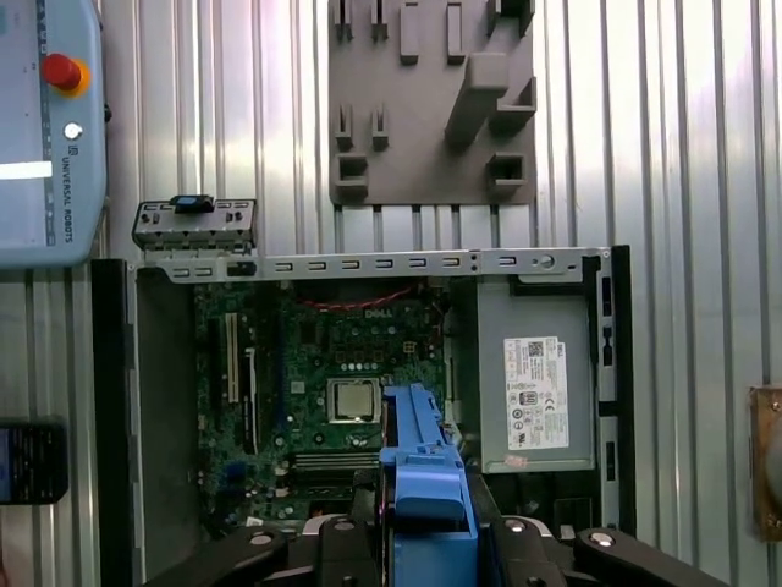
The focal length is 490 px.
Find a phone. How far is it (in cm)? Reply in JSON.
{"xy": [33, 446], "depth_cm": 47.4}
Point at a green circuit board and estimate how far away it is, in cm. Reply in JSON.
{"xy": [295, 369], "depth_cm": 47.2}
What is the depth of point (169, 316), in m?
0.400
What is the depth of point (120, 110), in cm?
48.9
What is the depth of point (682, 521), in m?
0.496
